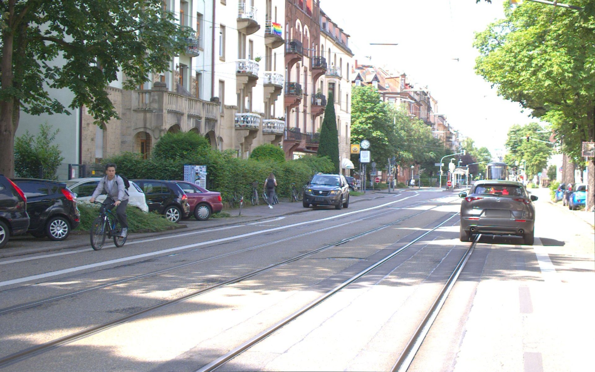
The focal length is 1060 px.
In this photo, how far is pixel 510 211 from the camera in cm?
2471

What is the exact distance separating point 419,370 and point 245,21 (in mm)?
61926

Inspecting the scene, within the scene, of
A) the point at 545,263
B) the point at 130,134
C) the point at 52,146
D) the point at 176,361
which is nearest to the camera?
the point at 176,361

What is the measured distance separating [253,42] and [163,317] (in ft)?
201

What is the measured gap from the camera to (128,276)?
15.7 meters

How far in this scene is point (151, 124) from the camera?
49.9 meters

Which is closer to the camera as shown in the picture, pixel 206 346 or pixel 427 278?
pixel 206 346

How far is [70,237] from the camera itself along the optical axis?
24.5 m

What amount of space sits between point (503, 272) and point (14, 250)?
966 centimetres

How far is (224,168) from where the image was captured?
43941mm

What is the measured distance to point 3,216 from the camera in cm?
2162

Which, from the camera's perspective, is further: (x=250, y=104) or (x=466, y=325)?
(x=250, y=104)

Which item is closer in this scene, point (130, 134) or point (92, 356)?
point (92, 356)

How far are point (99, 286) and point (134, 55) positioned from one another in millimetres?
16243

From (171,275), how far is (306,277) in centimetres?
201

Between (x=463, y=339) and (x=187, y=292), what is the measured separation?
4667 millimetres

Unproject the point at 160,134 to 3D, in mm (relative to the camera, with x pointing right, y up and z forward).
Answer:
(-6348, 2246, 49761)

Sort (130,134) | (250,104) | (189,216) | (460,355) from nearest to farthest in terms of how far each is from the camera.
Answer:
1. (460,355)
2. (189,216)
3. (130,134)
4. (250,104)

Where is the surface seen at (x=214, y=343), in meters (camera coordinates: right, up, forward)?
(-0.73, -1.44, 9.56)

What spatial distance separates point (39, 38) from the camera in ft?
93.9

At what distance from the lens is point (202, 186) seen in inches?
1462

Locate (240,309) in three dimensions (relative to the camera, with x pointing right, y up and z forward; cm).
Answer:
(-62, -142, 1194)

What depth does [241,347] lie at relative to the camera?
9349mm
